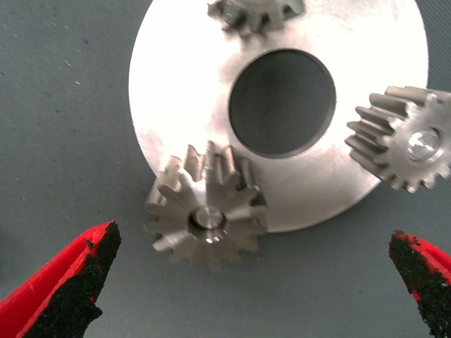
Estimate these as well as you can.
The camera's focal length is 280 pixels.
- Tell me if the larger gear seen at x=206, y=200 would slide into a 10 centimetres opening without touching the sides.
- Yes
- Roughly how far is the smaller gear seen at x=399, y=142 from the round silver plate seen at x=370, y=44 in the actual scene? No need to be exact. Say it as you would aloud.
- Five centimetres
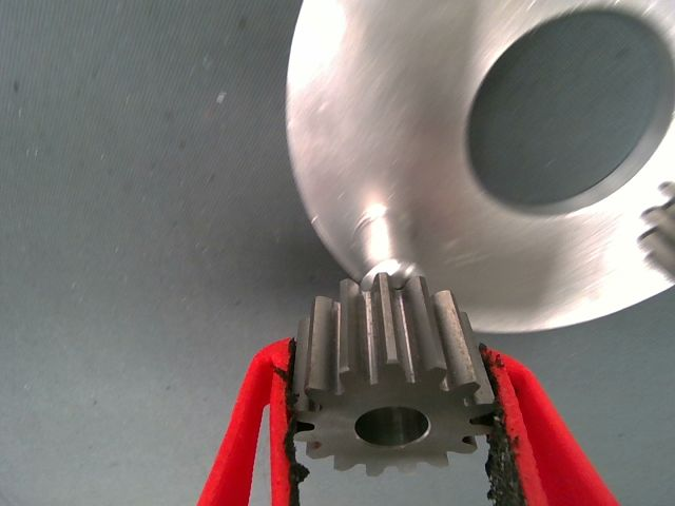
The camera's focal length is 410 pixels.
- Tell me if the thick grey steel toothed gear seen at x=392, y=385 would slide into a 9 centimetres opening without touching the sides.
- Yes
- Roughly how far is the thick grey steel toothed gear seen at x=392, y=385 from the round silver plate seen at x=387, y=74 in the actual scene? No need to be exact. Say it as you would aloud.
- Seven centimetres
